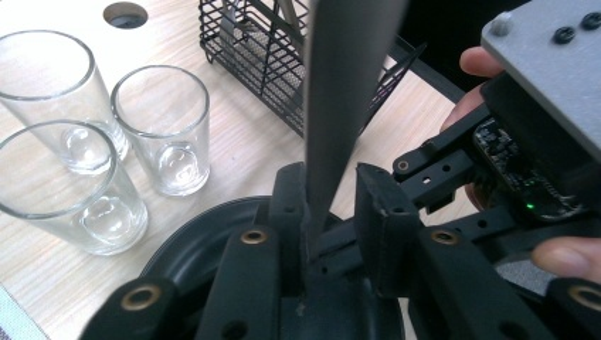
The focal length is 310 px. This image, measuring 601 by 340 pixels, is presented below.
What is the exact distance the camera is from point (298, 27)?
24.5cm

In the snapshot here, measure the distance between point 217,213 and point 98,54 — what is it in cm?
24.6

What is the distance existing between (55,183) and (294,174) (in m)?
0.204

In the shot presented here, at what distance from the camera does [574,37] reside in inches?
3.29

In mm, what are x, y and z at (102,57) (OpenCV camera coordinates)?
(-223, -127, 344)

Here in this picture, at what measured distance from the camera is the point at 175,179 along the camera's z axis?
257 mm

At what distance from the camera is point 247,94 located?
0.368 meters

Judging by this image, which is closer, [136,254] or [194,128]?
[194,128]

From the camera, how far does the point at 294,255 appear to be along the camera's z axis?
0.251 feet

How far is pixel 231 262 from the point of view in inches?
2.47

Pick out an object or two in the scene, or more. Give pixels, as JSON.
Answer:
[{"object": "flat grey metal utensil handle", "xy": [340, 106]}]

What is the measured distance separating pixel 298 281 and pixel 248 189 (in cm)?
24.0

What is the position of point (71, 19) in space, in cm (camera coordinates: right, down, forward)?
(-26.9, -17.7, 35.8)

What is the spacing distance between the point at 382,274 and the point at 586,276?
81 millimetres

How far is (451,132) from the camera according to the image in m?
0.141

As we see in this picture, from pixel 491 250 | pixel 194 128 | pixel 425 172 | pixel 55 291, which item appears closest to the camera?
pixel 491 250

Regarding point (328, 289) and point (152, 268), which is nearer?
point (152, 268)

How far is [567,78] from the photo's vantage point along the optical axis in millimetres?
82
